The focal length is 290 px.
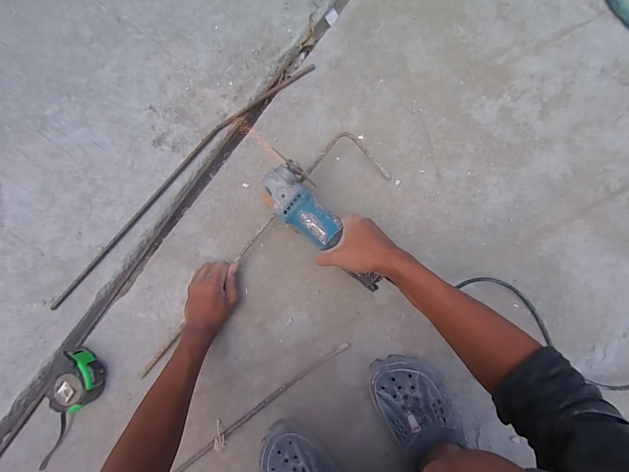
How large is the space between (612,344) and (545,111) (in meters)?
0.414

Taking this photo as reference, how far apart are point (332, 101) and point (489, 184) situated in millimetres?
337

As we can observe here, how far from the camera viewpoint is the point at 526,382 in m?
0.289

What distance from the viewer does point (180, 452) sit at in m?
0.510

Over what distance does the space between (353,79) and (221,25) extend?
30.4cm

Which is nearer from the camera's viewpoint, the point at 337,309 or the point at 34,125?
the point at 337,309

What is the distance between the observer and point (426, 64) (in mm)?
577

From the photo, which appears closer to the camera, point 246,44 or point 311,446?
point 311,446

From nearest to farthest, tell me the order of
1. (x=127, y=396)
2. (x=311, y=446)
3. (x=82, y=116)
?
1. (x=311, y=446)
2. (x=127, y=396)
3. (x=82, y=116)

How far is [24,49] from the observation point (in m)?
0.616

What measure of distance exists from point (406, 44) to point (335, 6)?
0.185m

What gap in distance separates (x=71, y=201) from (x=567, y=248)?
0.933 m

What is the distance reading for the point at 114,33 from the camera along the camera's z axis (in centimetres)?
62.0

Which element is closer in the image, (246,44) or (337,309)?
(337,309)

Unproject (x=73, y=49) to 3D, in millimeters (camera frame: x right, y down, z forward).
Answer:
(-507, -390, 615)

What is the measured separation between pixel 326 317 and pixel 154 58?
2.073 ft

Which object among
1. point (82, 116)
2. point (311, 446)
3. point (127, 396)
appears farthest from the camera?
point (82, 116)

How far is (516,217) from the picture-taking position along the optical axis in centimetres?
52.0

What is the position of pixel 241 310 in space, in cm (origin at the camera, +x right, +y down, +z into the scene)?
(-13.5, 13.7, 54.1)

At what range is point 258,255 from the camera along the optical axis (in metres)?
0.557

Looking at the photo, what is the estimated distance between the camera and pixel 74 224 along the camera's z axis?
57.8cm

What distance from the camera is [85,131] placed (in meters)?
0.596

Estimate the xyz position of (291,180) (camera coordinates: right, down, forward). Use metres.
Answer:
(-0.037, -0.088, 0.461)
